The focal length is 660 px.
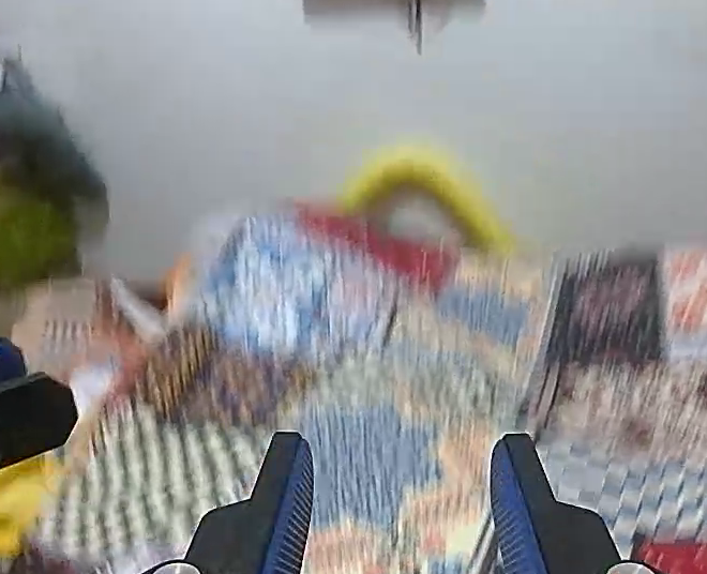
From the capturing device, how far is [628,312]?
0.722m

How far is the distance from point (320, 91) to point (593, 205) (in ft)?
2.225

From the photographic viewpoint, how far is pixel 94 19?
157.7 cm

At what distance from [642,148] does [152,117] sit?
3.975 ft

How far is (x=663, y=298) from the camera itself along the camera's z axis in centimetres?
71.4

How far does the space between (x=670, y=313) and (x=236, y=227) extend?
20.91 inches

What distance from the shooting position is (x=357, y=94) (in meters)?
1.474

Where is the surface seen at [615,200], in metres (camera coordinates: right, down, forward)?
(0.583, -0.194, 1.392)

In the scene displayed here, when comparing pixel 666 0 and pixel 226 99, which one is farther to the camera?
pixel 226 99

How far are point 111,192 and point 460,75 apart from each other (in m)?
1.023

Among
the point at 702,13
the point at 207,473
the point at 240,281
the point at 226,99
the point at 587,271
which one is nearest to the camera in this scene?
the point at 207,473

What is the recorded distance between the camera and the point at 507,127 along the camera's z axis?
1.403 metres

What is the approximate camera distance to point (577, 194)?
1.415 meters

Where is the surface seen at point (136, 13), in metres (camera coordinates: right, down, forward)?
(-0.565, -0.701, 1.540)

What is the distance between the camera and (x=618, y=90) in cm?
128.7

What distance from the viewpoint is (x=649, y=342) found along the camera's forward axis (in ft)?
2.229

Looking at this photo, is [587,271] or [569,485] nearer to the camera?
[569,485]

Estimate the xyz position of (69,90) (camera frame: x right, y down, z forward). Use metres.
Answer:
(-0.805, -0.550, 1.689)

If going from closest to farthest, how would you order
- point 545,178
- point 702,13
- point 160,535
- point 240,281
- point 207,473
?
point 160,535, point 207,473, point 240,281, point 702,13, point 545,178

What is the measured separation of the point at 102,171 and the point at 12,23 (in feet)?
1.789

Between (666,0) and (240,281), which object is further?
(666,0)

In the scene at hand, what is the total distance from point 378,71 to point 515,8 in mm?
339

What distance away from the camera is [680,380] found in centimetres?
62.4
